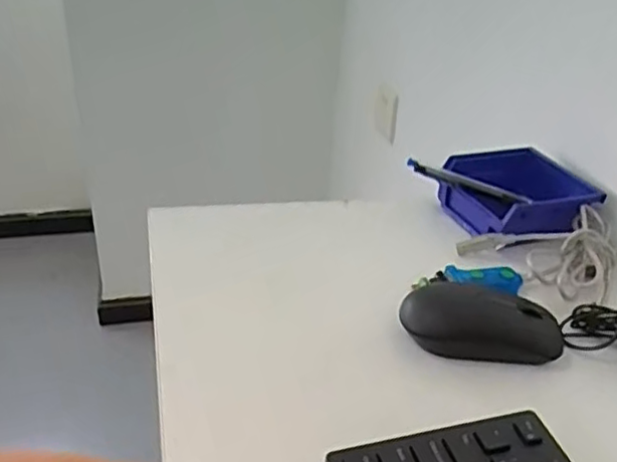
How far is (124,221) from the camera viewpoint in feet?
4.118

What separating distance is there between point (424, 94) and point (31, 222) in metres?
1.214

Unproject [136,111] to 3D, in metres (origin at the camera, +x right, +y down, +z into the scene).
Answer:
(-0.211, -0.146, 0.804)

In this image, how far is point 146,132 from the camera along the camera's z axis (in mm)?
866

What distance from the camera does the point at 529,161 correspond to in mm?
649

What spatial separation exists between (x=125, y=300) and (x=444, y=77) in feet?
2.908

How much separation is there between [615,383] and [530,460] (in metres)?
0.130

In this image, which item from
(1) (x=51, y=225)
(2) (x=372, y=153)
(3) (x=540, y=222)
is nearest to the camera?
(3) (x=540, y=222)

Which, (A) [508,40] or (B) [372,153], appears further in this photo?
(B) [372,153]

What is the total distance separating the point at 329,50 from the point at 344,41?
0.063m

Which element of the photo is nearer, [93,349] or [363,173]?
[363,173]

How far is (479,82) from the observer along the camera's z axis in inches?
42.82

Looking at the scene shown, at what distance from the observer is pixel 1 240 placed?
1.792m

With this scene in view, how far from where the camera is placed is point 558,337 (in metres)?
0.444

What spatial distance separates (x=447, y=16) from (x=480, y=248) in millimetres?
607

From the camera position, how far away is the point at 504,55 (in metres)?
1.071

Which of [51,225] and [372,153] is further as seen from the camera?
[51,225]

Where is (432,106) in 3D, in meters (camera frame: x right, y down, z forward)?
(0.206, -0.206, 1.093)

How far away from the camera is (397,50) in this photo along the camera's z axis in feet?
3.406

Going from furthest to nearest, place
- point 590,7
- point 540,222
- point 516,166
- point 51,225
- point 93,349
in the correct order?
point 51,225
point 93,349
point 590,7
point 516,166
point 540,222

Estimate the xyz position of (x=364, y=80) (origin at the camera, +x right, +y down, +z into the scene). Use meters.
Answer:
(0.096, -0.258, 1.131)

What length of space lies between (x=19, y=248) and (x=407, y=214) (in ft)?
4.797

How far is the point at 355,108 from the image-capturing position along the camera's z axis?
47.92 inches
